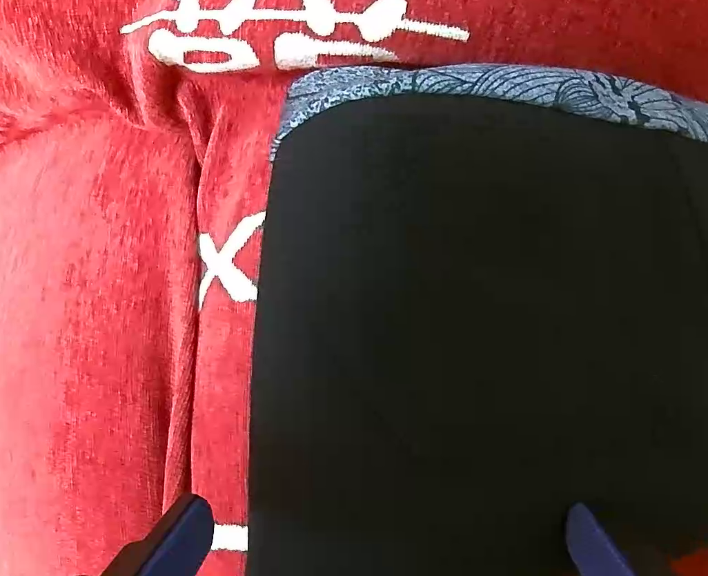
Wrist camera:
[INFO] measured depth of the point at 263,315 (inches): 5.2
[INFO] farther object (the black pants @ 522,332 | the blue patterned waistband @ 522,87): blue patterned waistband
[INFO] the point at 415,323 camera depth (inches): 4.6
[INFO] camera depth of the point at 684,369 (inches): 4.2
